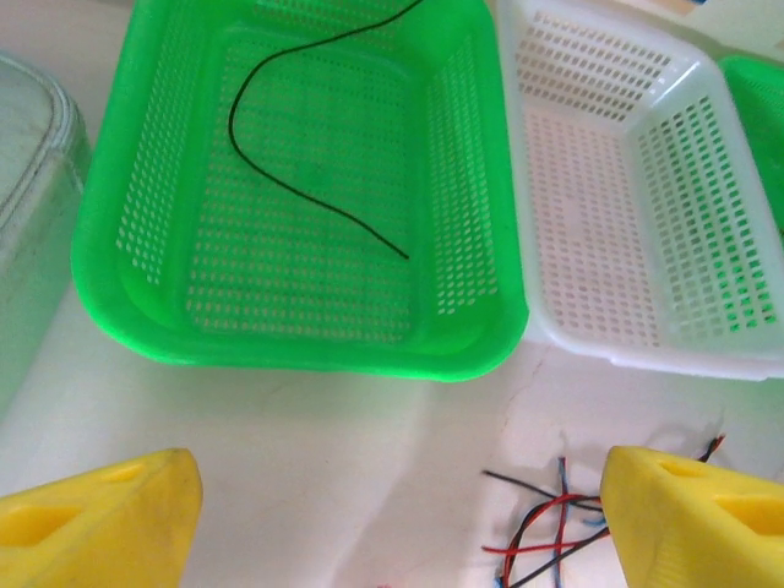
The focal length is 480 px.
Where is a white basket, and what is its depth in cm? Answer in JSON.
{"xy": [652, 245], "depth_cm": 50.3}
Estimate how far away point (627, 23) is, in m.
0.467
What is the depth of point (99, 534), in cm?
6.5
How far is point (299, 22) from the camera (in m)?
0.444
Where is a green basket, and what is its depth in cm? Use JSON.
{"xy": [205, 266], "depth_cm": 35.2}
